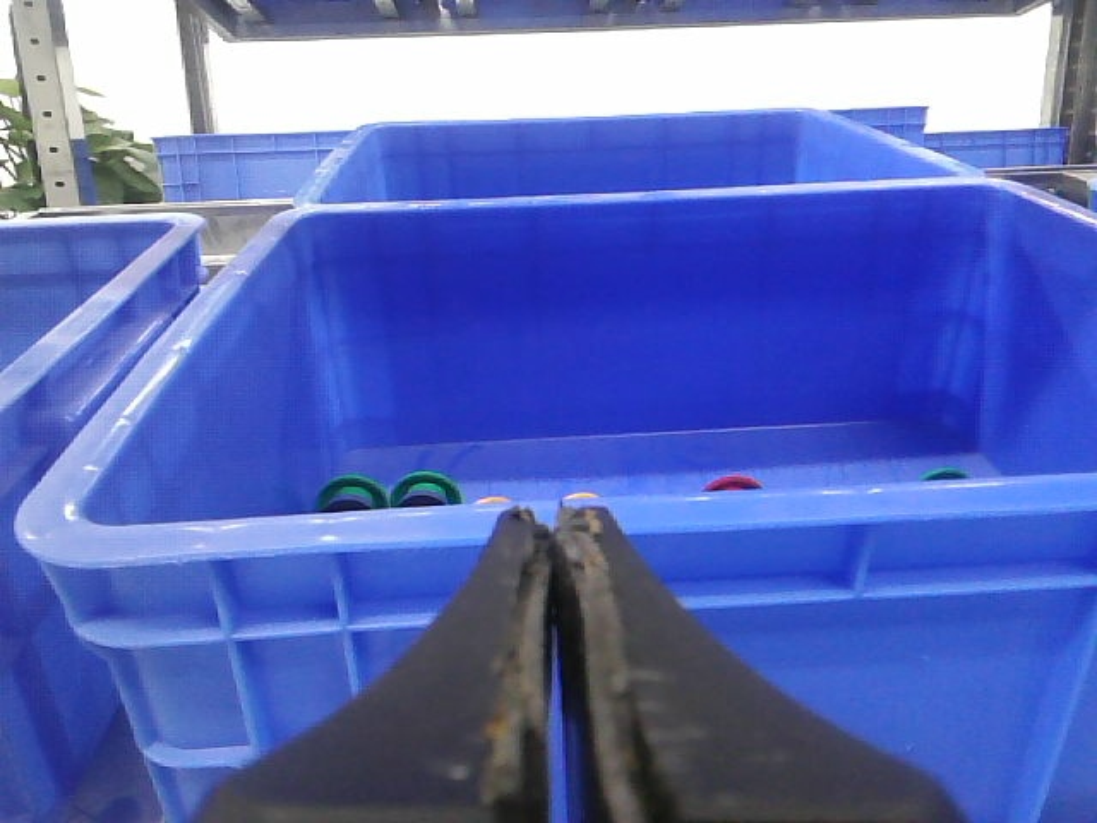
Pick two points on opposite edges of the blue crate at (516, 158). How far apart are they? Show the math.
Physical size ≈ 42.7 cm
Opposite edges: (321, 165), (909, 144)
Size in pixels = sqrt((909 - 321)^2 + (165 - 144)^2) = 588 px
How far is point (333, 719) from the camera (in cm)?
6.5
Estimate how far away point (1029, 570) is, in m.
0.224
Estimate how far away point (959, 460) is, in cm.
51.6
